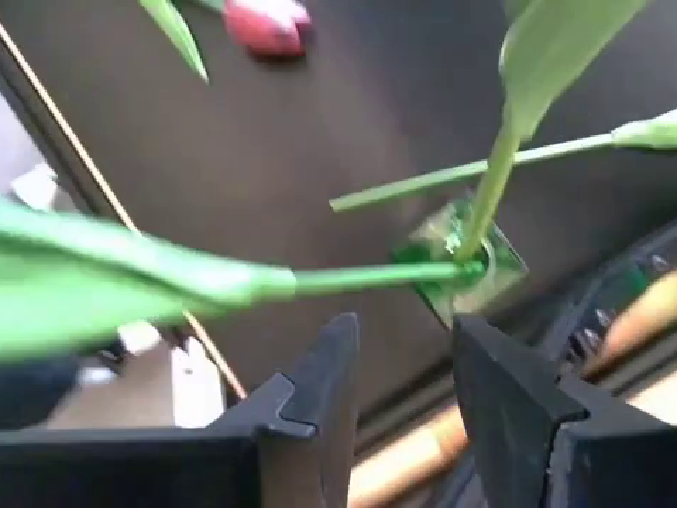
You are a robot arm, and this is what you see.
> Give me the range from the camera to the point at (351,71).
294 mm or so.
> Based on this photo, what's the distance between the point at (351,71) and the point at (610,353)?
About 244 mm apart.
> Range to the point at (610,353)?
I'd say 278 mm.
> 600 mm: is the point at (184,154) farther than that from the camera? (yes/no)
no
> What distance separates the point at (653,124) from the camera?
265 mm or so.
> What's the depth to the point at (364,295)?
301 mm or so.
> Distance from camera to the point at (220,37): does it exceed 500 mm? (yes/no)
no
